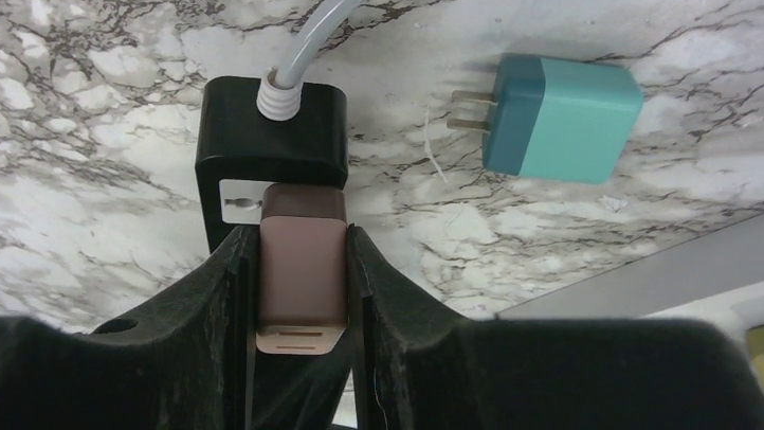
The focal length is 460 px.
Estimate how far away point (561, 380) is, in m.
0.031
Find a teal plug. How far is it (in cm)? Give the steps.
Position in the image: (565, 109)
Edge pixels: (537, 177), (553, 59)
Apparent size = sqrt((553 - 537)^2 + (177 - 59)^2) = 119 px
True size ≈ 4.3 cm
Depth = focal length * true size / apparent size = 460 * 4.3 / 119 = 16.6 cm
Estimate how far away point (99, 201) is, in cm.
31.6
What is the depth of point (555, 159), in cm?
16.9
